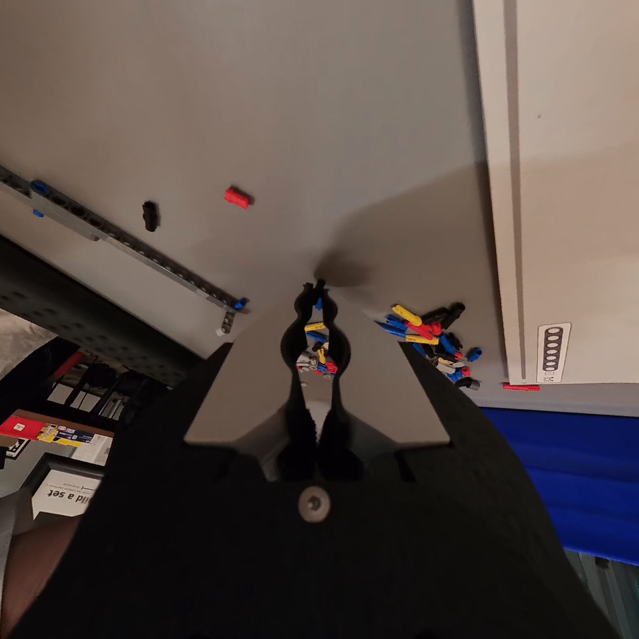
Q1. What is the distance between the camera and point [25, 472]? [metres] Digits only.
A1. 2.810

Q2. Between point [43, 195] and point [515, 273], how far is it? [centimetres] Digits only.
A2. 22.6

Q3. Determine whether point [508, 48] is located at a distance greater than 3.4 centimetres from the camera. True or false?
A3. true

